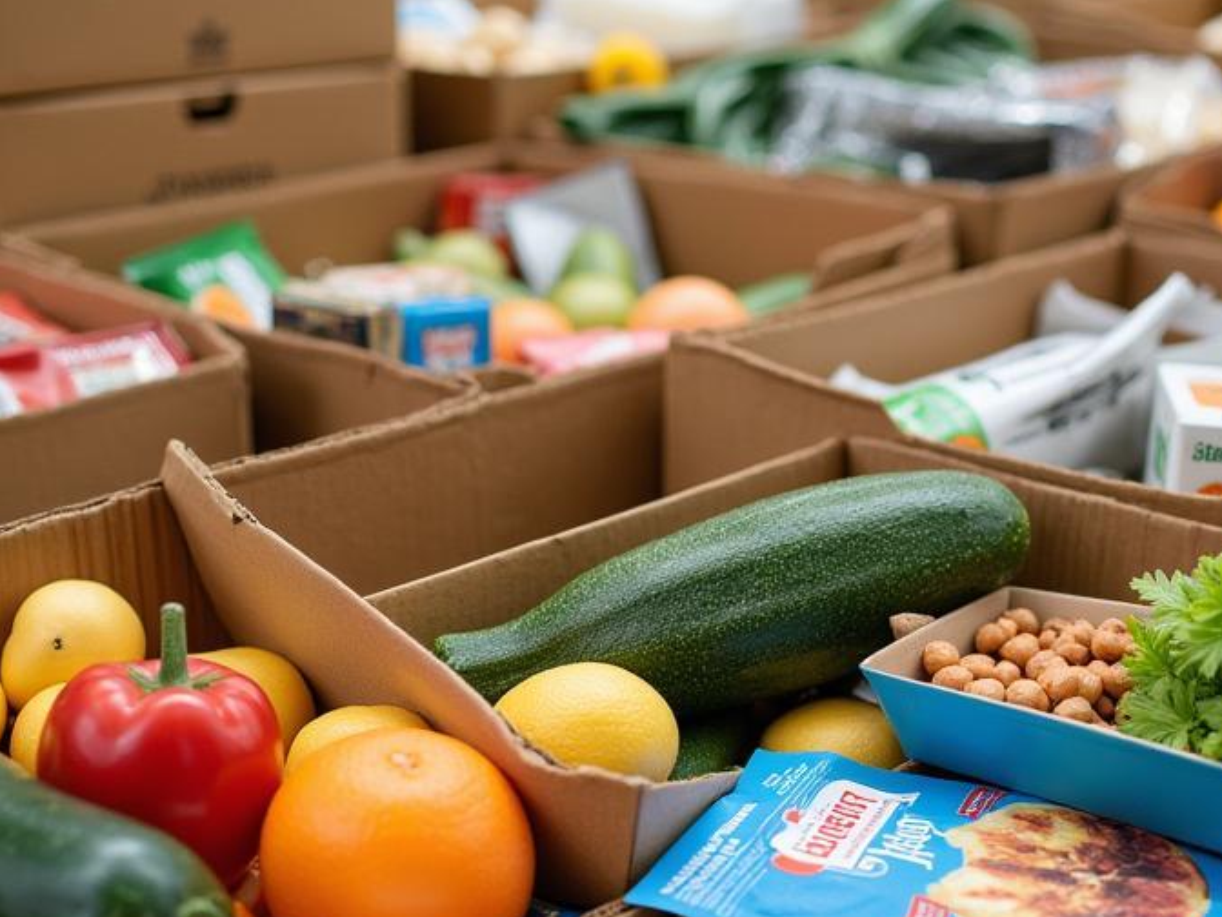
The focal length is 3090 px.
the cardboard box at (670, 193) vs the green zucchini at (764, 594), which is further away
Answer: The cardboard box, by depth.
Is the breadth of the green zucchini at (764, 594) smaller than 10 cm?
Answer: Yes.
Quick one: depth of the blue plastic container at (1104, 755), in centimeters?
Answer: Its depth is about 104.3 cm.
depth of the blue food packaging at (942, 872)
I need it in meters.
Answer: I'd estimate 1.032 m.
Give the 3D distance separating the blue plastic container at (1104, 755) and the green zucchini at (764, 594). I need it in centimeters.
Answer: About 16.6 cm, straight-line.
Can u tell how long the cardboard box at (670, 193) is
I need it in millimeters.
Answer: It's about 521 mm long.
